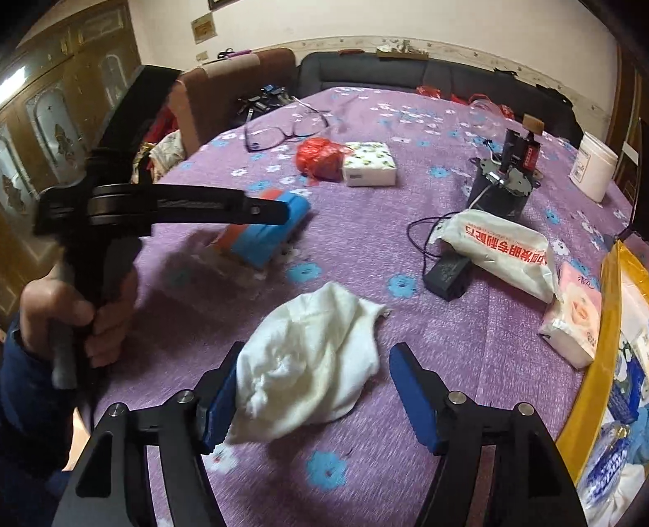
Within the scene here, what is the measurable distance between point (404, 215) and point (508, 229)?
9.6cm

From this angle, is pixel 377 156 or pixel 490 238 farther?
pixel 377 156

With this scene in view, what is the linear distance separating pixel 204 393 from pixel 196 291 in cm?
12.7

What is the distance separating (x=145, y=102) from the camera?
0.091m

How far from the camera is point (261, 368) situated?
95 mm

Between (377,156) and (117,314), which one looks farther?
(377,156)

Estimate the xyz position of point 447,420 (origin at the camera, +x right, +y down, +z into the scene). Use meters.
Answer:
(0.041, 0.050, 0.064)

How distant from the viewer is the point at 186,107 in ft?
3.223

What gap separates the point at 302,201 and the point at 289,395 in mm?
164

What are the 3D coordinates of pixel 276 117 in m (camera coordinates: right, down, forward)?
(-0.094, -0.293, 0.442)

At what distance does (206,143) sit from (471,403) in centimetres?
148.0

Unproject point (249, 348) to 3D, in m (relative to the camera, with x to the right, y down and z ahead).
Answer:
(-0.032, 0.036, 0.100)

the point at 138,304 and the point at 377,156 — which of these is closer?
the point at 138,304

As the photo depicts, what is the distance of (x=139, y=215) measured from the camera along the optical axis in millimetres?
96

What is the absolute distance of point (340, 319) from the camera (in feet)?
0.434

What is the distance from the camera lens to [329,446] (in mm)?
107

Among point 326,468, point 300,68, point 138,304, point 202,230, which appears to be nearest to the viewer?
point 326,468

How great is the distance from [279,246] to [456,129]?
404 mm

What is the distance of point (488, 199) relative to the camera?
18.6 cm

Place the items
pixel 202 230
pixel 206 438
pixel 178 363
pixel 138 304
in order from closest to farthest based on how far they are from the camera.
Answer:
pixel 206 438 → pixel 178 363 → pixel 138 304 → pixel 202 230

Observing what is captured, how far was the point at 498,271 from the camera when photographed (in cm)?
15.1

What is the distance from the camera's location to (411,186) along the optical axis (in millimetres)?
254

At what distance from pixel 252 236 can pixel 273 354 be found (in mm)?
115
